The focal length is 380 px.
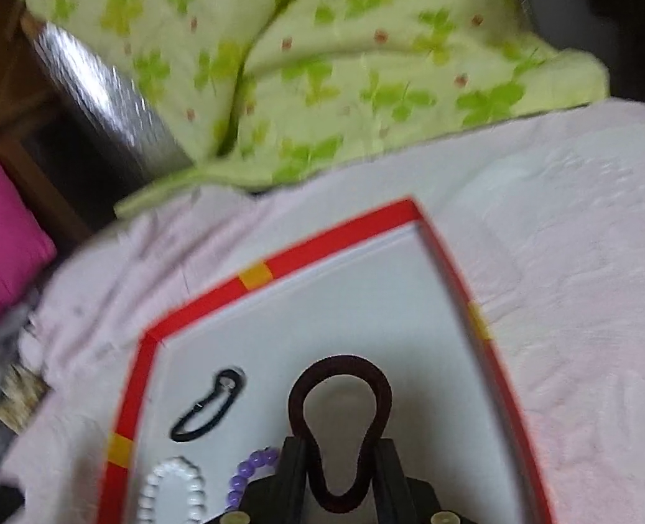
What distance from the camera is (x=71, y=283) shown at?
1.721 feet

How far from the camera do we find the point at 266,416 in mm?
214

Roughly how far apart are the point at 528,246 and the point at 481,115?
0.253m

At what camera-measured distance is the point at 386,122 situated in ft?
1.657

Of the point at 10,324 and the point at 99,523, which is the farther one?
the point at 10,324

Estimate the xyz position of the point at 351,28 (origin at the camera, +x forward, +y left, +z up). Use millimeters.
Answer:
(548, -42, 394)

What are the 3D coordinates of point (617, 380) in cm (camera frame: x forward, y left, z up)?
(14.0, -14.6, -4.9)

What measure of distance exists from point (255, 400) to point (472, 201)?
0.756ft

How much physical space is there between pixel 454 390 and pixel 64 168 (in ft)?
3.159

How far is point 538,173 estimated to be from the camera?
0.989 ft

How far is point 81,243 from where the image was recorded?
761mm

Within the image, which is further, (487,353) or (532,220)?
(532,220)

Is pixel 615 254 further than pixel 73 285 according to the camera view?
No

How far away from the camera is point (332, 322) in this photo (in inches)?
9.73

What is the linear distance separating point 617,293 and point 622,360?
4.8 centimetres

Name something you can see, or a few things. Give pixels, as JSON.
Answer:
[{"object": "tray", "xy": [446, 266]}, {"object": "dark brown hair tie", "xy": [341, 403]}]

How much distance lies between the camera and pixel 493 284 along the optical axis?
0.223 m

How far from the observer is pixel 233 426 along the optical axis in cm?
21.9
